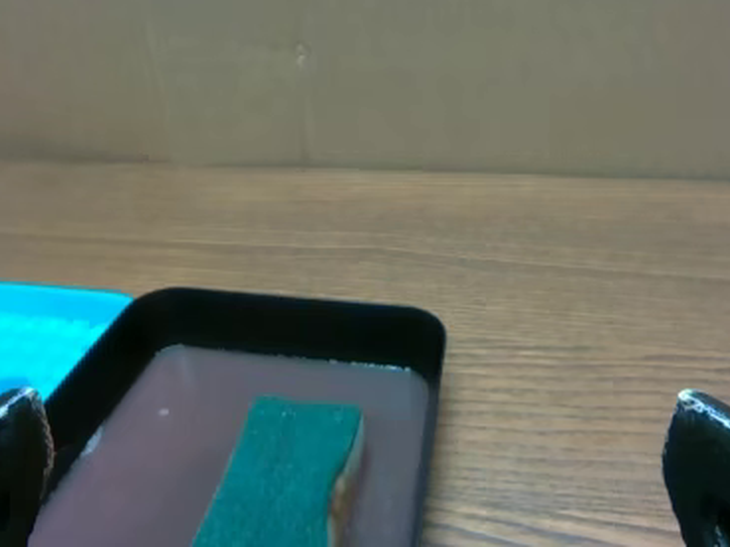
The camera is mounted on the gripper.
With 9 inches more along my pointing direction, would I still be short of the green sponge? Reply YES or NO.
NO.
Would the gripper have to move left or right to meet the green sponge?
Left.
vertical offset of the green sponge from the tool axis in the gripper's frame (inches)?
6.0 inches down.
